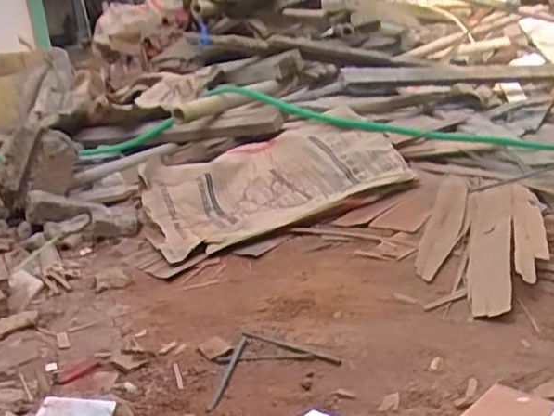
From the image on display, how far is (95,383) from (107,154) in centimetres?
123.6

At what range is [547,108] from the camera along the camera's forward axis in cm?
215.5

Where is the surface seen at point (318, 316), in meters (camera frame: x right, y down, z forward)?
(0.070, 0.181, 1.055)

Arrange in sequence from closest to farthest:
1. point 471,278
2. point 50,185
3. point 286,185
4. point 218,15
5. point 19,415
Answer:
point 19,415
point 471,278
point 286,185
point 50,185
point 218,15

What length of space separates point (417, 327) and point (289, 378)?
8.78 inches

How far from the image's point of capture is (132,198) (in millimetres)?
1788

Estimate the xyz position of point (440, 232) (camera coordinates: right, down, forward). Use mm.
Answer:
(331, 50, 1290)

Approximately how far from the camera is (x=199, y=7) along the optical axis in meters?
2.311

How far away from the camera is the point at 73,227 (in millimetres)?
1559

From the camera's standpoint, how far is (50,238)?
1.547 metres

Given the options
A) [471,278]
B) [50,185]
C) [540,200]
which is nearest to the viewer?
[471,278]

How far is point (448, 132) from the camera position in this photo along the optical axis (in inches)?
69.91

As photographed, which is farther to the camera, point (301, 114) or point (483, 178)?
point (301, 114)

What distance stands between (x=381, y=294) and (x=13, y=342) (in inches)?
26.08

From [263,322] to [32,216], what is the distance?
2.731ft

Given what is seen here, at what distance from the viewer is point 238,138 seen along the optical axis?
1.802 m

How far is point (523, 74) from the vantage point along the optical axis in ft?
7.819

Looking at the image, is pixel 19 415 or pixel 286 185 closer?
pixel 19 415

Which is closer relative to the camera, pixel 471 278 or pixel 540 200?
pixel 471 278

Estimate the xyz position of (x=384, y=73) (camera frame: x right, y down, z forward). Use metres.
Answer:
(0.368, -0.459, 2.168)

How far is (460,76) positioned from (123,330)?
1.581 metres

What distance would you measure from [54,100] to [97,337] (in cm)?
138.0

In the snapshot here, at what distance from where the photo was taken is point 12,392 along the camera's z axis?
0.979 meters
